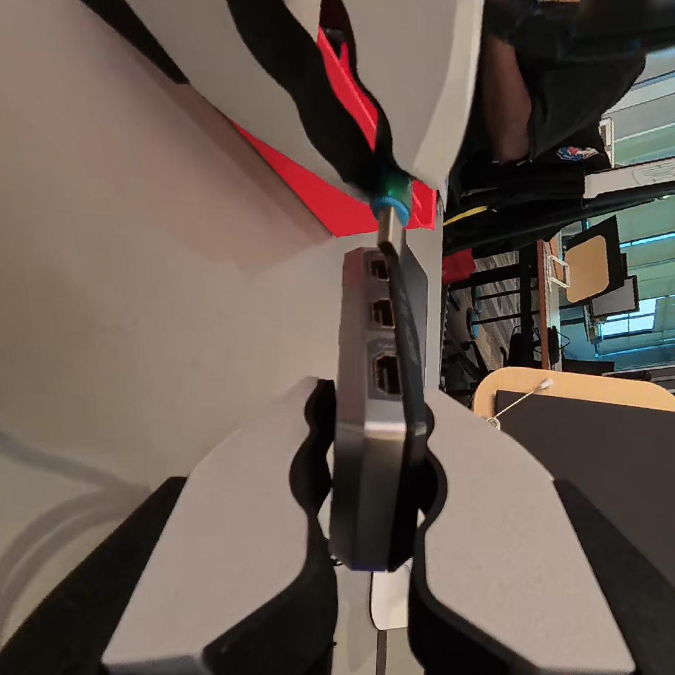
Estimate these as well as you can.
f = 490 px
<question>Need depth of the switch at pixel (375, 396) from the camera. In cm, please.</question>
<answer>9.2 cm</answer>
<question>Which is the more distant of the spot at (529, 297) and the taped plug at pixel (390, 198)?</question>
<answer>The spot at (529, 297)</answer>
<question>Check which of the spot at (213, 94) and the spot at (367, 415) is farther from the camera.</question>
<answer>The spot at (213, 94)</answer>
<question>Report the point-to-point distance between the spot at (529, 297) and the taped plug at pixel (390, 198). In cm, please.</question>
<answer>275.5 cm</answer>
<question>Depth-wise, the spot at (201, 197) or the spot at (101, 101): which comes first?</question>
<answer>The spot at (101, 101)</answer>
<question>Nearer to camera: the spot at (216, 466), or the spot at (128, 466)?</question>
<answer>The spot at (216, 466)</answer>
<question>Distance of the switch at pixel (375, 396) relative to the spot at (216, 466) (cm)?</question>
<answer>3.3 cm</answer>
